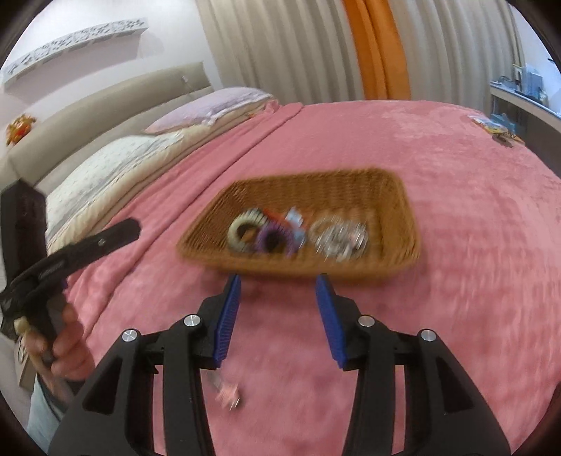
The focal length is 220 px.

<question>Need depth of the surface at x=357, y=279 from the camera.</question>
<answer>roughly 0.218 meters</answer>
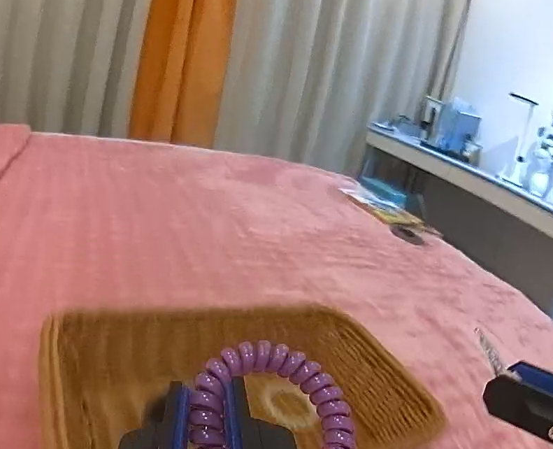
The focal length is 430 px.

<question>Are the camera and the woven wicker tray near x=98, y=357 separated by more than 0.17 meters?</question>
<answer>yes</answer>
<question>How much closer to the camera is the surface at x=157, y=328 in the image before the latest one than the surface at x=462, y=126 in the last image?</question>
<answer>1.991 meters</answer>
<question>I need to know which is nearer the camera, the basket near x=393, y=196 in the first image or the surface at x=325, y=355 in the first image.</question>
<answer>the surface at x=325, y=355 in the first image</answer>
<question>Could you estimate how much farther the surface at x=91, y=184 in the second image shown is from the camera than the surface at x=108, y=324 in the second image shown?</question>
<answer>roughly 0.495 meters</answer>
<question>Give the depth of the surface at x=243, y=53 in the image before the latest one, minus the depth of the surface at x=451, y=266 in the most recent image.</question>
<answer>0.682 meters</answer>
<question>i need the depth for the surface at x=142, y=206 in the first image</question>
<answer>roughly 0.518 meters</answer>
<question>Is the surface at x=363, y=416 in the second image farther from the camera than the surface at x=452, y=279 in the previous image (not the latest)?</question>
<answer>yes</answer>
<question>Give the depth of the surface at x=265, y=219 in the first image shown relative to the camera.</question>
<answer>roughly 0.276 meters</answer>
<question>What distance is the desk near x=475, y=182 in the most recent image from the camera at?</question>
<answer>roughly 1.641 meters</answer>
